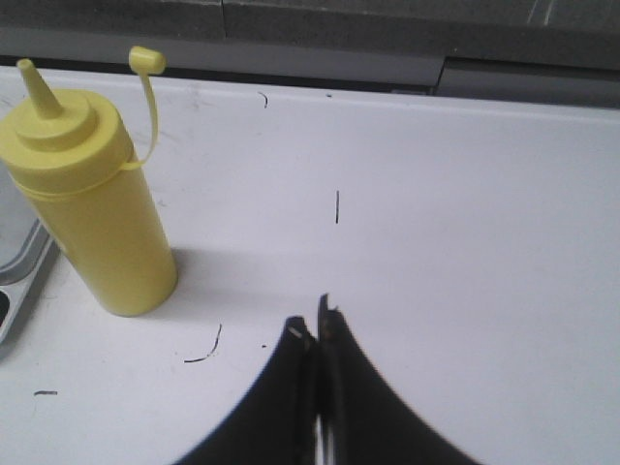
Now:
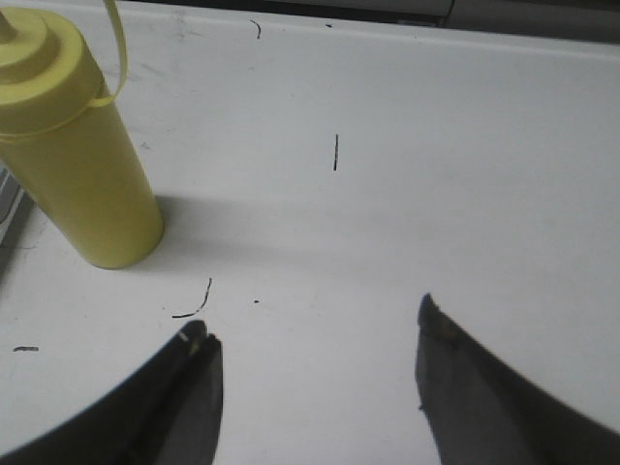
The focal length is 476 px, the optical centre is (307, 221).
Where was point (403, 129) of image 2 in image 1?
[398, 186]
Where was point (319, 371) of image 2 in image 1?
hidden
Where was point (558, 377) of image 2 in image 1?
[551, 419]
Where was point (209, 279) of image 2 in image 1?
[220, 325]
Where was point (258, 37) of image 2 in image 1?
[265, 106]
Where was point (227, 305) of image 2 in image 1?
[235, 350]
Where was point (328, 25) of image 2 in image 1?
[329, 95]
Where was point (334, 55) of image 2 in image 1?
[334, 121]
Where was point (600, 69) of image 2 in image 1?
[579, 130]
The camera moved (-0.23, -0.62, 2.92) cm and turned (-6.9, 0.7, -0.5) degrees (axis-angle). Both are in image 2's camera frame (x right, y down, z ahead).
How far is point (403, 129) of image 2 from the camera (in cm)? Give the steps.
Same point in image 1: (398, 186)
Lens distortion: small
Without the rotation = (398, 186) rotated by (6.9, -0.7, 0.5) degrees = (394, 129)
Parallax in x = 394 - 403 = -9 px, too small to triangulate
Estimated depth ≈ 41.4 cm
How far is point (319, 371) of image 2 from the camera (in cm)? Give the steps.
Same point in image 1: hidden, so can't triangulate
Estimated depth ≈ 30.9 cm
